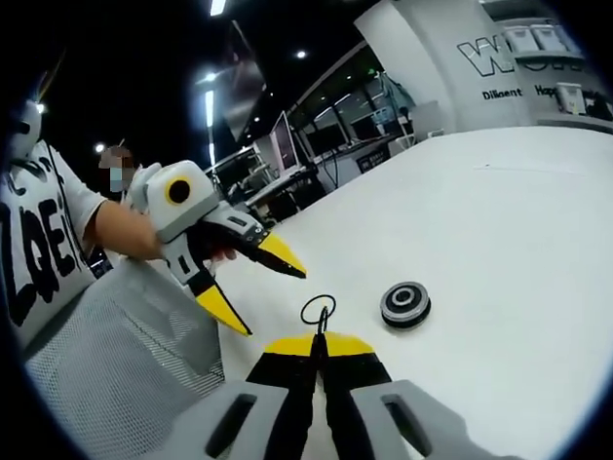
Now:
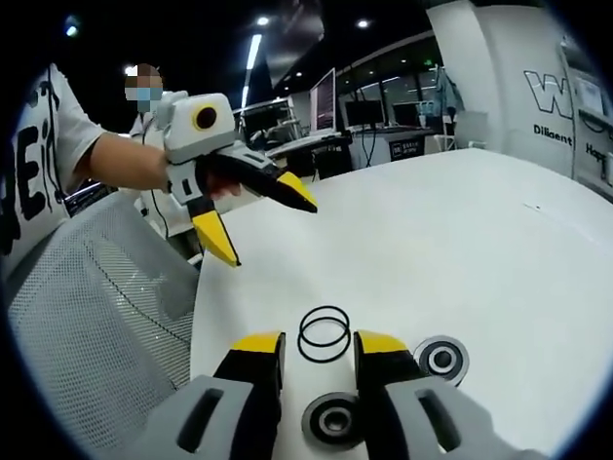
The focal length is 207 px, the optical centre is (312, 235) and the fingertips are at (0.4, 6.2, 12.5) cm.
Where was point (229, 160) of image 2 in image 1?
[216, 227]
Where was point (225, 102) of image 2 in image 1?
[194, 169]
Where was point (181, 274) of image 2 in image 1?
[203, 322]
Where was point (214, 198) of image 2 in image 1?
[216, 261]
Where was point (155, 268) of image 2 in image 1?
[180, 320]
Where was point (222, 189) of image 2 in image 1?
[221, 251]
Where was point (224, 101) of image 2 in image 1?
[193, 168]
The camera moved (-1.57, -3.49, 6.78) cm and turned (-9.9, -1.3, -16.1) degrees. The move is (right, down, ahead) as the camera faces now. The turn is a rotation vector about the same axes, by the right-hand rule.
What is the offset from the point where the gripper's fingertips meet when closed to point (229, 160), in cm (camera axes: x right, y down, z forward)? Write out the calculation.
Match in image 1: (216, 227)
Lens distortion: too large to triangulate
Depth by eye ≈ 19.5 cm
Right of the camera ≈ -8.7 cm
Down from the camera ≈ -7.9 cm
Offset = (right, down, depth) − fingertips = (-8.7, -7.9, 19.5) − (0.4, 6.2, 12.5) = (-9.1, -14.1, 7.0) cm
Between the fingers? no
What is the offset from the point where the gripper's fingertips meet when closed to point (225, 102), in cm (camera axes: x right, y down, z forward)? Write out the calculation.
Match in image 1: (194, 169)
Lens distortion: too large to triangulate
Depth by eye ≈ 16.7 cm
Right of the camera ≈ -9.0 cm
Down from the camera ≈ -13.6 cm
Offset = (right, down, depth) − fingertips = (-9.0, -13.6, 16.7) − (0.4, 6.2, 12.5) = (-9.4, -19.8, 4.2) cm
Between the fingers? no
